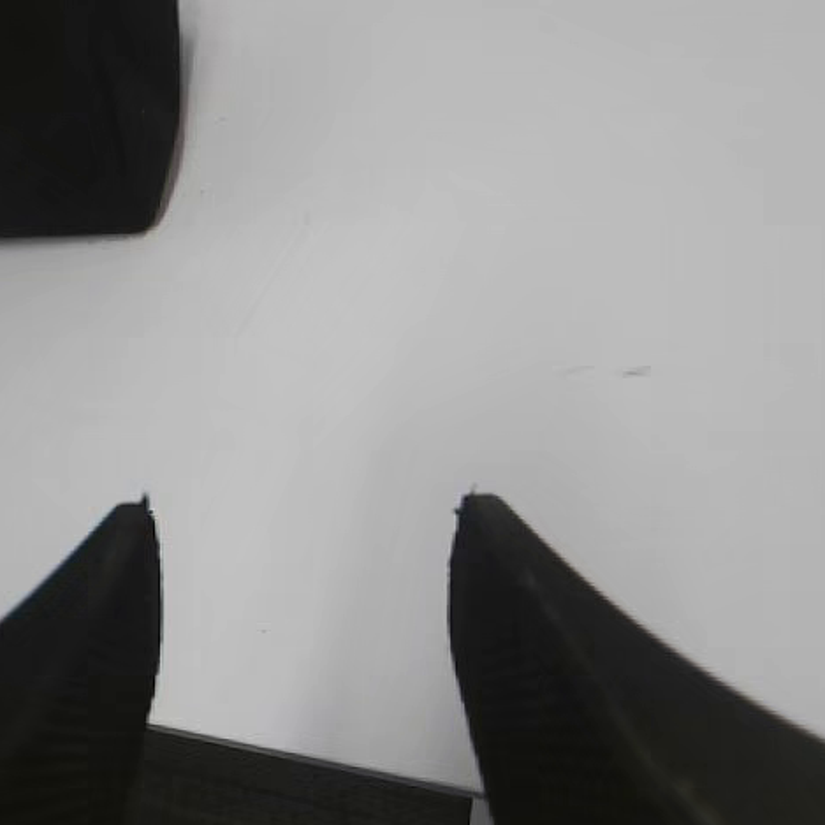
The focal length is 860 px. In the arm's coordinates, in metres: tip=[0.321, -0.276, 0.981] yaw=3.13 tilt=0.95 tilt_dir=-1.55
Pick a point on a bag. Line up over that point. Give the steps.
Bag: at (14, 124)
Spot straight below the gripper: (325, 759)
Error right in the picture ~ -0.119 m
Error up in the picture ~ 0.234 m
Picture right, in the arm's axes = (cos(yaw), sin(yaw)) = (cos(3.13), sin(3.13)) = (-1.000, 0.012)
Picture up, in the arm's axes = (-sin(yaw), cos(yaw)) = (-0.012, -1.000)
Move = error right * picture right + error up * picture up = -0.119 * (-1.000, 0.012) + 0.234 * (-0.012, -1.000) = (0.116, -0.235) m
New position = tip + move = (0.321, -0.276) + (0.116, -0.235) = (0.437, -0.511) m
Length of the move = sqrt(0.116**2 + (-0.235)**2) = 0.262 m
Lined up before the move (within 0.02 m)? 0.262 >= 0.02, so no
